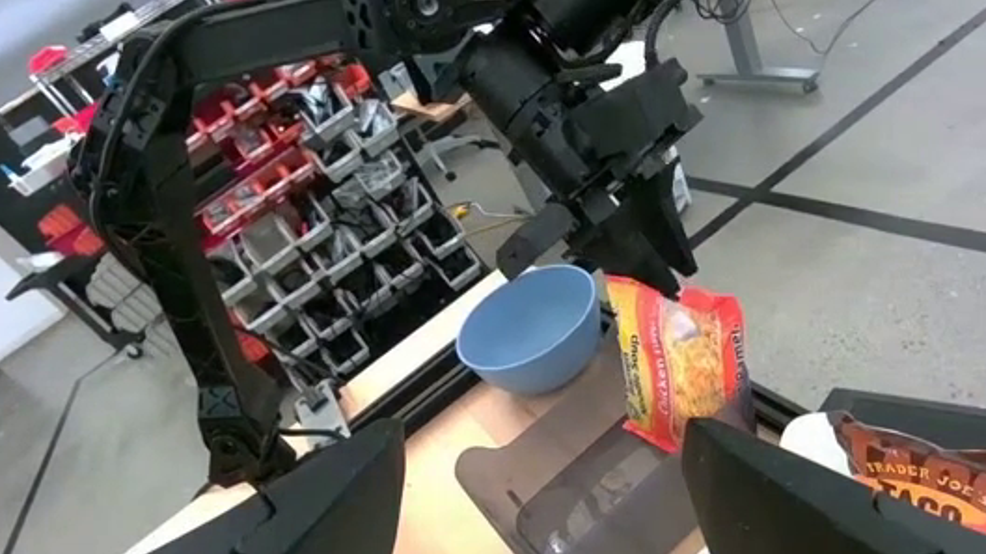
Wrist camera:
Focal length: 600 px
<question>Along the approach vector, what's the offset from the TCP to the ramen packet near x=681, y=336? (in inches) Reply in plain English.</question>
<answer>Along where the gripper points, the separation between its tips and the ramen packet near x=681, y=336 is 11.1 inches.</answer>
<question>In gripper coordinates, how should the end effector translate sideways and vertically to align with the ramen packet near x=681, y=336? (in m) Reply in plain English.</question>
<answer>The sideways and vertical offset from the gripper's axis to the ramen packet near x=681, y=336 is 0.121 meters to the right and 0.085 meters down.</answer>
